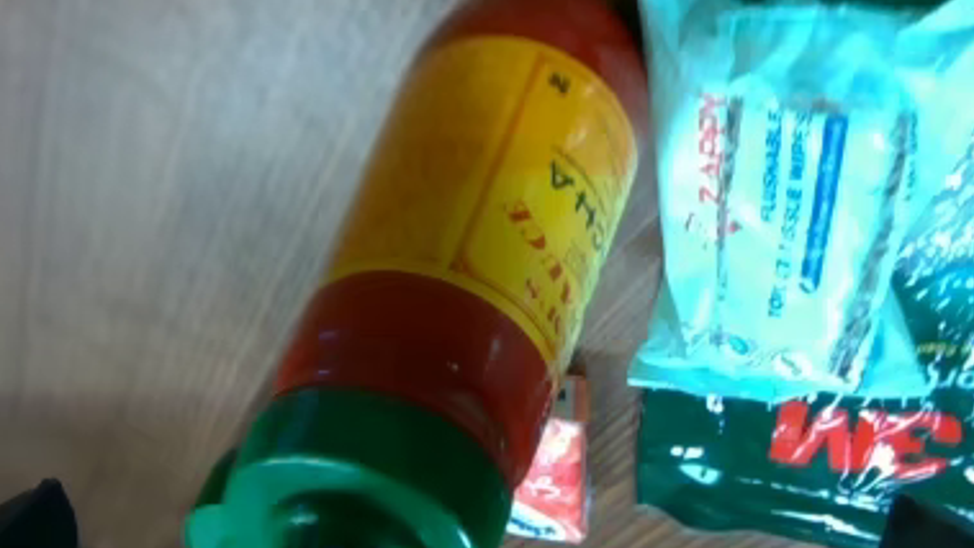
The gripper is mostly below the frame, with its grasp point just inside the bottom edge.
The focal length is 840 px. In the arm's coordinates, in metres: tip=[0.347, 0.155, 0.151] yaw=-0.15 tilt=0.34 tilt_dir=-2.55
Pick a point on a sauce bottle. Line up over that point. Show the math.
Sauce bottle: pixel (355, 505)
Spot straight below the gripper: (593, 131)
Gap right in the picture: about -0.018 m
Gap up in the picture: about -0.013 m
Picture right, in the arm's axes = (cos(yaw), sin(yaw)) = (cos(-0.15), sin(-0.15)) = (0.989, -0.149)
Picture up, in the arm's axes = (-sin(yaw), cos(yaw)) = (0.149, 0.989)
Move = gap right * picture right + gap up * picture up = -0.018 * (0.989, -0.149) + (-0.013) * (0.149, 0.989) = (-0.020, -0.010) m
Goal = tip + move = (0.347, 0.155) + (-0.020, -0.010) = (0.327, 0.145) m
Distance to move = sqrt((-0.020)^2 + (-0.010)^2) = 0.022 m
Lined up to begin with (within 0.02 m)? 0.022 >= 0.02, so no
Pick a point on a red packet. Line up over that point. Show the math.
Red packet: pixel (553, 495)
Spot straight below the gripper: (593, 131)
Gap right in the picture: about -0.005 m
Gap up in the picture: about -0.188 m
Picture right, in the arm's axes = (cos(yaw), sin(yaw)) = (cos(-0.15), sin(-0.15)) = (0.989, -0.149)
Picture up, in the arm's axes = (-sin(yaw), cos(yaw)) = (0.149, 0.989)
Move = gap right * picture right + gap up * picture up = -0.005 * (0.989, -0.149) + (-0.188) * (0.149, 0.989) = (-0.033, -0.185) m
Goal = tip + move = (0.347, 0.155) + (-0.033, -0.185) = (0.314, -0.030) m
Distance to move = sqrt((-0.033)^2 + (-0.185)^2) = 0.188 m
Lined up to begin with (within 0.02 m)? 0.188 >= 0.02, so no
